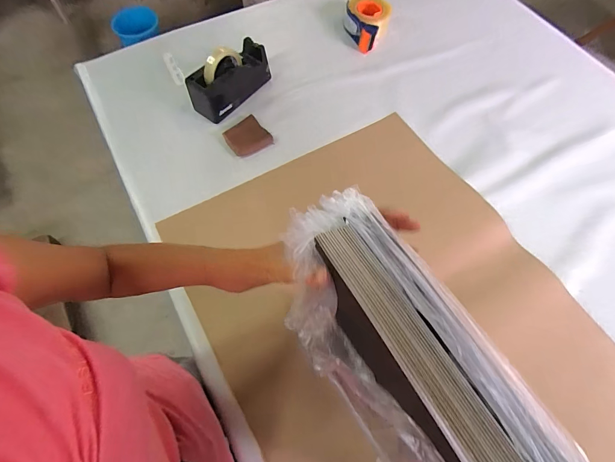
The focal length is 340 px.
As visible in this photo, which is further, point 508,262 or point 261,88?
point 261,88

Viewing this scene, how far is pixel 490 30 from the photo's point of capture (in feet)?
3.247

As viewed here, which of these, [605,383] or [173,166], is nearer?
[605,383]

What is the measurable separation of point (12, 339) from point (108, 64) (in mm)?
920

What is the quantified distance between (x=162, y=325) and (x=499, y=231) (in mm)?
725

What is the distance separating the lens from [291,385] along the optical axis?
0.576m

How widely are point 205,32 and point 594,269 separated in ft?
3.724

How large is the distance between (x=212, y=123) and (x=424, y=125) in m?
0.522

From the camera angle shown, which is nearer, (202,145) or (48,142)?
(202,145)

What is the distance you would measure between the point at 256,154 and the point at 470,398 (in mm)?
656

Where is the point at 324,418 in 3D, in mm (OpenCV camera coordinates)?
(27, 307, 552)

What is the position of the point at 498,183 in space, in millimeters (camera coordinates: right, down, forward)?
(433, -109, 765)

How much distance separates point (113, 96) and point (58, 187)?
1.310 m

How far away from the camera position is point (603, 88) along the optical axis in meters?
0.923

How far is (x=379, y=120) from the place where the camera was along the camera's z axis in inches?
32.81

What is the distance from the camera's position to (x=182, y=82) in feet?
2.845

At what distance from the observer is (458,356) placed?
0.222 metres

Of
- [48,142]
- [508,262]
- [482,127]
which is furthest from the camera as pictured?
[48,142]

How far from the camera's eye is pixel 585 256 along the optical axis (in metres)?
0.724

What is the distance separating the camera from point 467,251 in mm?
707

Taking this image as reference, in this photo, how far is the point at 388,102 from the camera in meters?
0.860

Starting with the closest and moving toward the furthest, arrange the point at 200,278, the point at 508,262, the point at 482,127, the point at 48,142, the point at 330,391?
the point at 200,278
the point at 330,391
the point at 508,262
the point at 482,127
the point at 48,142

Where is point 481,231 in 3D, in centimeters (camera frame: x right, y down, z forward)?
(36.5, 0.2, 70.7)
